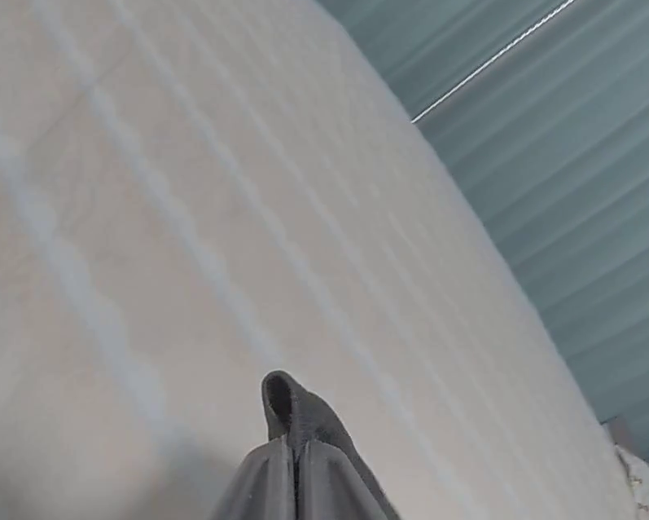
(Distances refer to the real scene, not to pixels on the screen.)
the point at (x=274, y=157)–the point at (x=305, y=70) distance:
0.282 m.
foreground pick, the point at (x=440, y=138) vs the point at (x=542, y=375):
The point at (x=542, y=375).
the point at (x=392, y=253) z distance from camera:
0.442 m.
distance from camera to the point at (x=274, y=157):
0.345 m.
the point at (x=361, y=199) depth value:
0.450 m.
